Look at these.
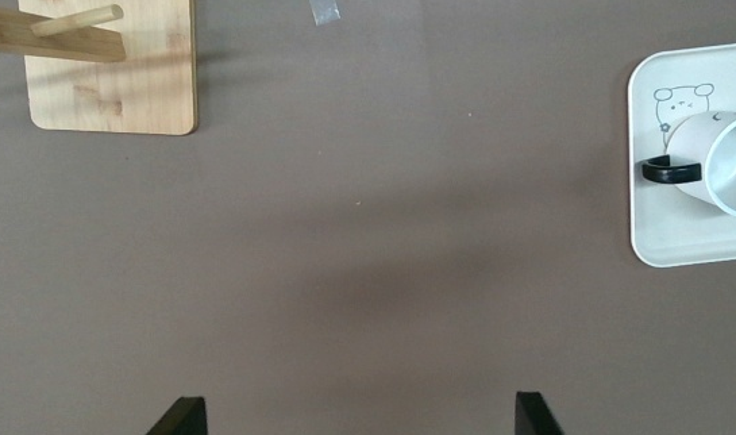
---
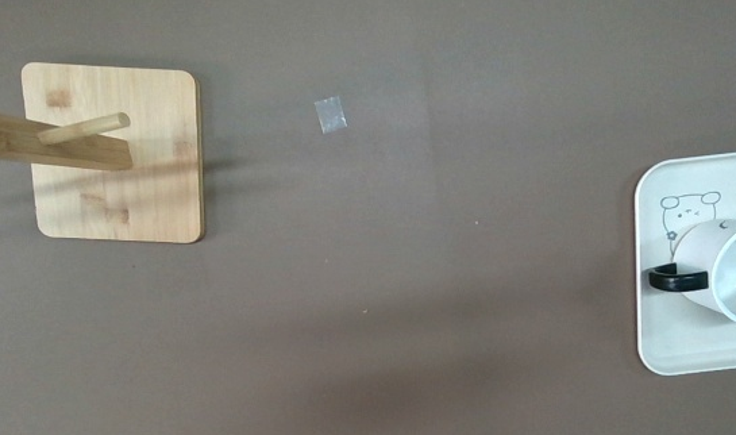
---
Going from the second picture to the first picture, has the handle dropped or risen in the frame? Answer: Risen
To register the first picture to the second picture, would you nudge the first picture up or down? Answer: Down
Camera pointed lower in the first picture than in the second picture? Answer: Yes
